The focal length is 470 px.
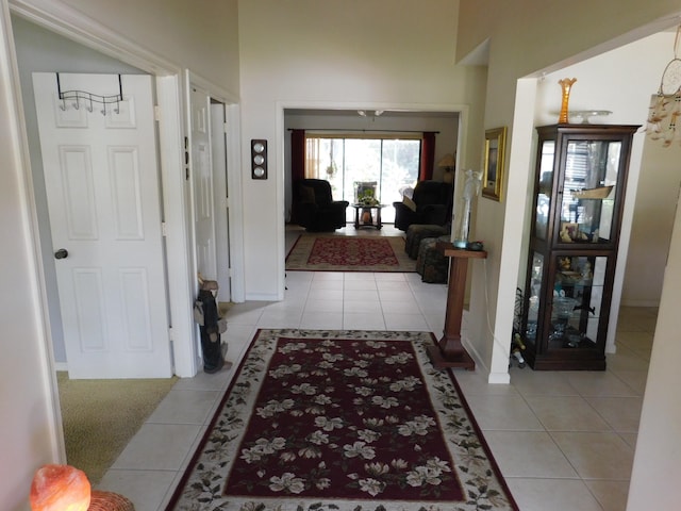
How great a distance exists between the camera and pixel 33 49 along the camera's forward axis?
289 cm

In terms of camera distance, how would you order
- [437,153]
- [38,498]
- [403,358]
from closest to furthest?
1. [38,498]
2. [403,358]
3. [437,153]

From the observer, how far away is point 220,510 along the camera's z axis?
6.83 ft

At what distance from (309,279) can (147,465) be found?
3.69 meters

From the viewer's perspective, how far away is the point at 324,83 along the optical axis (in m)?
4.61

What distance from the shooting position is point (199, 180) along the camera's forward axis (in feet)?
12.0

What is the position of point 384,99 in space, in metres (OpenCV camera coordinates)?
(0.44, -1.54, 4.62)

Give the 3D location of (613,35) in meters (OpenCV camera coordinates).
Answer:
(1.15, -0.93, 1.97)

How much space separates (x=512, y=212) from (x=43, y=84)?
9.93ft

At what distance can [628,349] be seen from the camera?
3.93 metres

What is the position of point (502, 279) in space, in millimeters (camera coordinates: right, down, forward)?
(1101, 162, 3180)

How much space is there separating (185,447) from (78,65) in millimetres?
2406

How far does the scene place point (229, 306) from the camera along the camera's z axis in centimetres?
488

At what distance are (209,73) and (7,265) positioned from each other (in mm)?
2554

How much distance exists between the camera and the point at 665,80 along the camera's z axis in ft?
10.5

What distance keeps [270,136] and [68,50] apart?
6.74 feet

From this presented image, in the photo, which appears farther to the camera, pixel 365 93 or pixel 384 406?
pixel 365 93

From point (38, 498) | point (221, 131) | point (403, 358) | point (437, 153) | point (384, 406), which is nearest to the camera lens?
point (38, 498)

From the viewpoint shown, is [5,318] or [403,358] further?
[403,358]

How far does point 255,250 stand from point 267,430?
100 inches

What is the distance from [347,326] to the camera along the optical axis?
4.35 metres

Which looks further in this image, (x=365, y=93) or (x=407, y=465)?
(x=365, y=93)

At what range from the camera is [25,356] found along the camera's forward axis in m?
1.60
